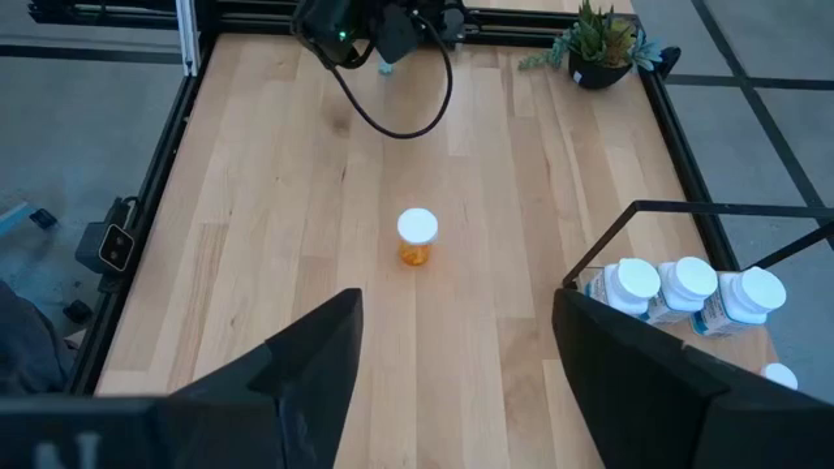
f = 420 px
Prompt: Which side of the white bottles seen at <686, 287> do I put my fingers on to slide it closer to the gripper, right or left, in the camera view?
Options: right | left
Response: right

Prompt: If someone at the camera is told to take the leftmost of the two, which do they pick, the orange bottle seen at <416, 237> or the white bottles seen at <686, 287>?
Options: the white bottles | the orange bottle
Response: the orange bottle

